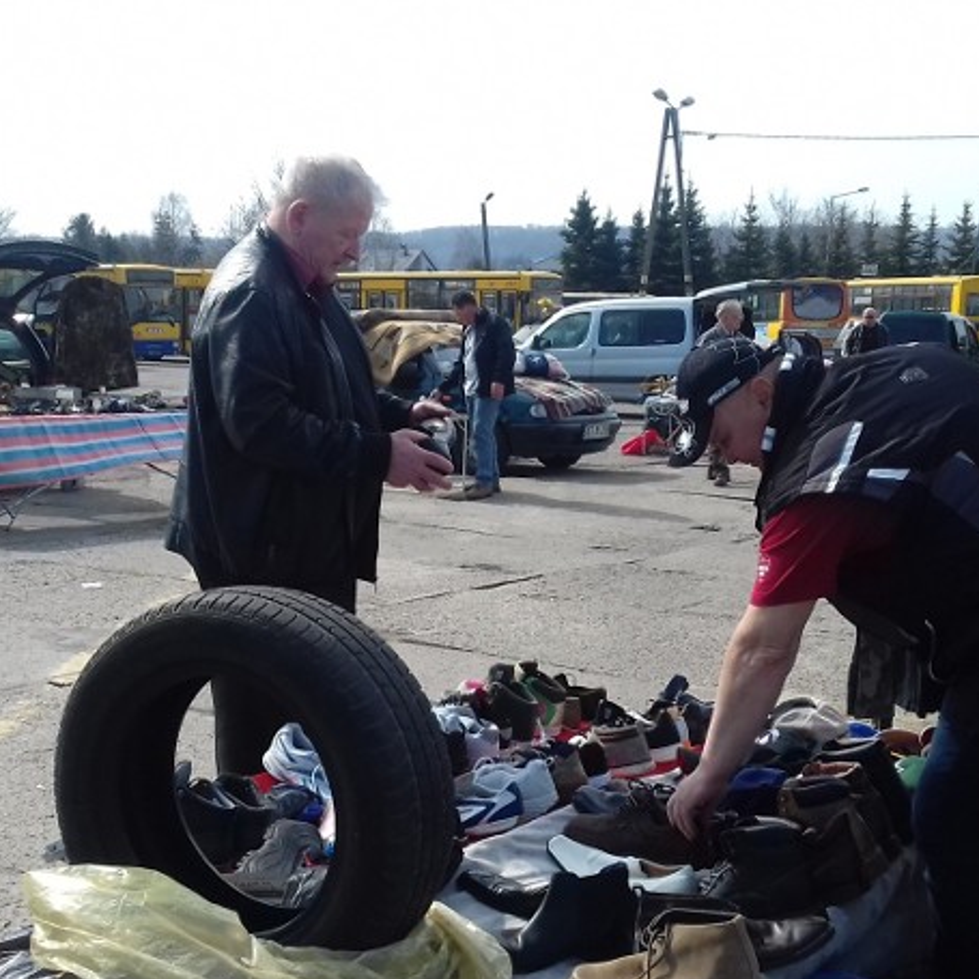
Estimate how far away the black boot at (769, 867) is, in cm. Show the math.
Edges: (705, 891), (815, 890)
Actual span across the view ≈ 23.6 cm
Apparent span = √((815 − 705)² + (891 − 890)²) = 110 px
Focal length ≈ 1520 px
Distance = focal length × actual span ÷ apparent span = 1520 × 23.6 ÷ 110 = 326.1 cm
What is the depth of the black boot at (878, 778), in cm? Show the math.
Edges: (821, 753), (913, 841)
Actual span across the view ≈ 30.9 cm
Apparent span = √((913 − 821)² + (841 − 753)²) = 127 px
Distance = focal length × actual span ÷ apparent span = 1520 × 30.9 ÷ 127 = 369.8 cm
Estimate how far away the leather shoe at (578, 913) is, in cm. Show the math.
Edges: (504, 938), (634, 938)
Actual span across the view ≈ 26.9 cm
Apparent span = 634 − 504 = 130 px
Distance = focal length × actual span ÷ apparent span = 1520 × 26.9 ÷ 130 = 314.5 cm
